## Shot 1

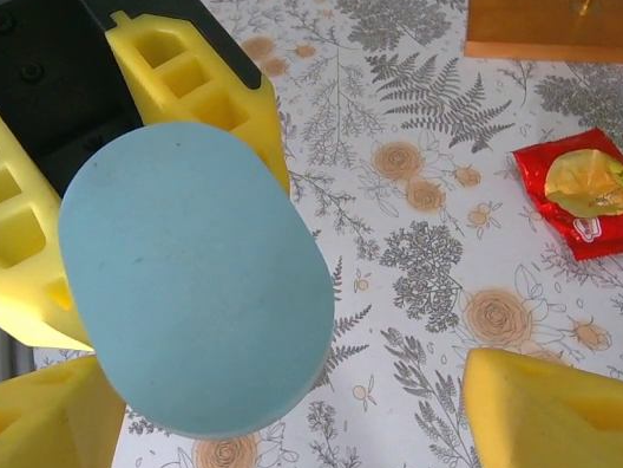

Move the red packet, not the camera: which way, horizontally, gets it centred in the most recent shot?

Left.

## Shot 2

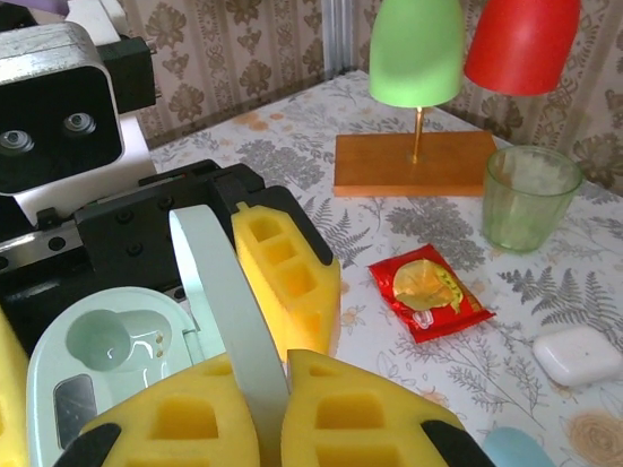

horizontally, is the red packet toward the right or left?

Right.

